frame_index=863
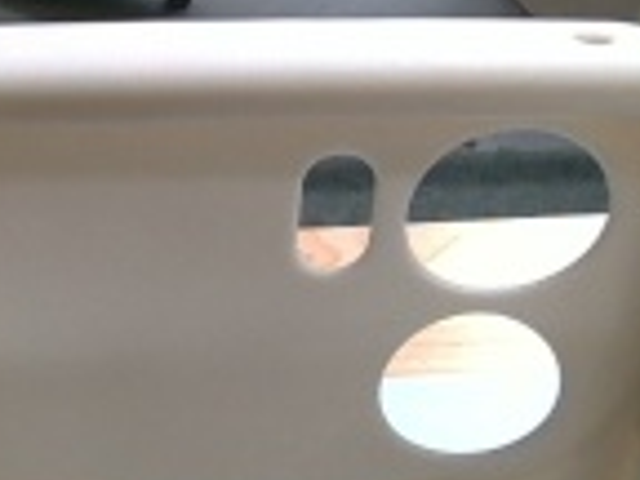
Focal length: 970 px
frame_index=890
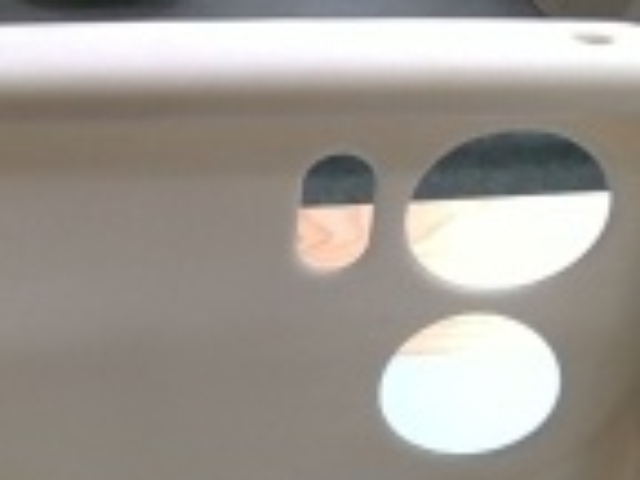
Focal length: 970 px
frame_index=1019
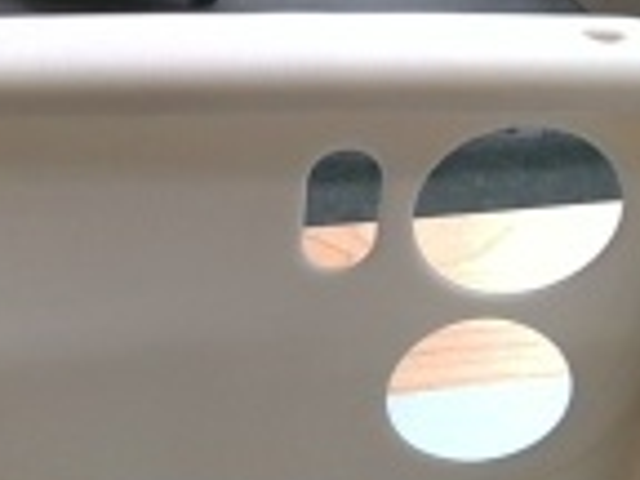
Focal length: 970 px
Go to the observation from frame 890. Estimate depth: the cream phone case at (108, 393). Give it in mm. 81mm
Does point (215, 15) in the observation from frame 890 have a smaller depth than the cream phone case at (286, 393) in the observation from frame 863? no
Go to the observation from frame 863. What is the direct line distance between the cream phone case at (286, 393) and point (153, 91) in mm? 32mm
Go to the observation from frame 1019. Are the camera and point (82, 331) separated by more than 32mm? yes
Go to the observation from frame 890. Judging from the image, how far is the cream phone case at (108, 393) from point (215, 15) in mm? 1765mm
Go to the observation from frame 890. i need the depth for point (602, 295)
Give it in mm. 87mm
